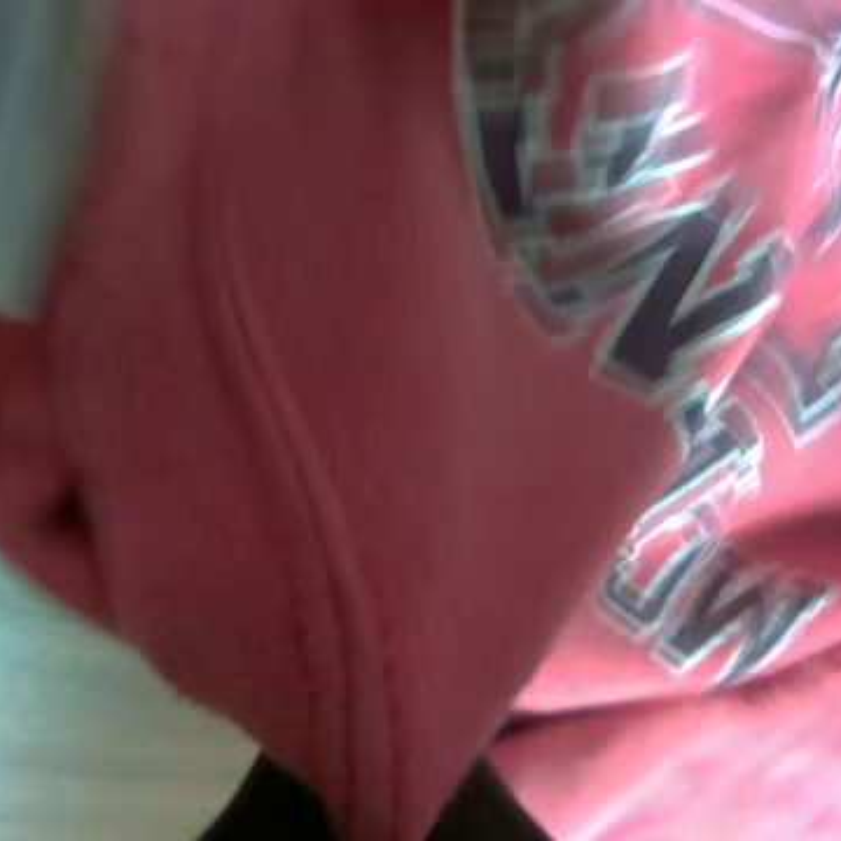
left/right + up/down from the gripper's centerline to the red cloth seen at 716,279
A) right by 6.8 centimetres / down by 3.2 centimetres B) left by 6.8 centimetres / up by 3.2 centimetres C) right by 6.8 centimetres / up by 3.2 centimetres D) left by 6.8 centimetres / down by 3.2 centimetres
C
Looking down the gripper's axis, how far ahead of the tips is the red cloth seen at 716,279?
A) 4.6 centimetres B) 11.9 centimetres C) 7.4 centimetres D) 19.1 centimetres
C
